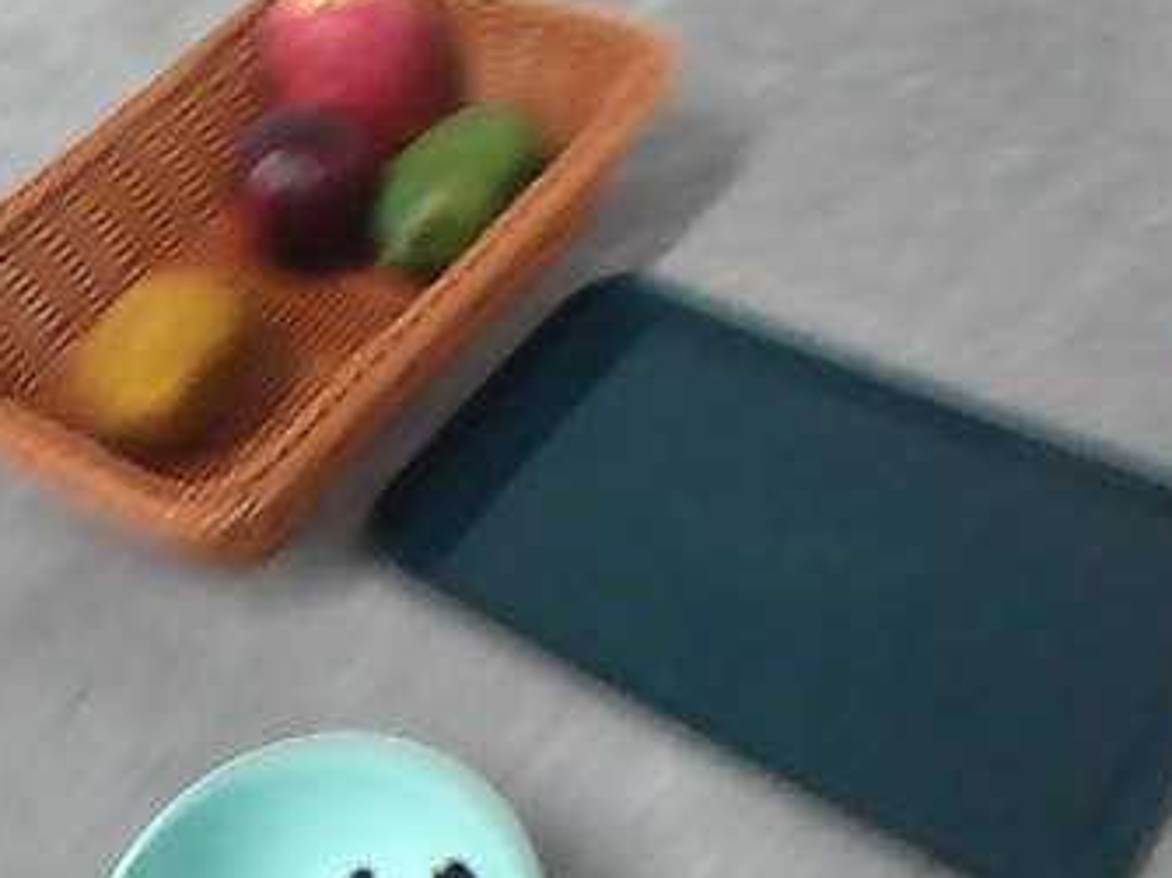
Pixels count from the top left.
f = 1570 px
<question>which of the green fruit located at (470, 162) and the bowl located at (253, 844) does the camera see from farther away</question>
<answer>green fruit</answer>
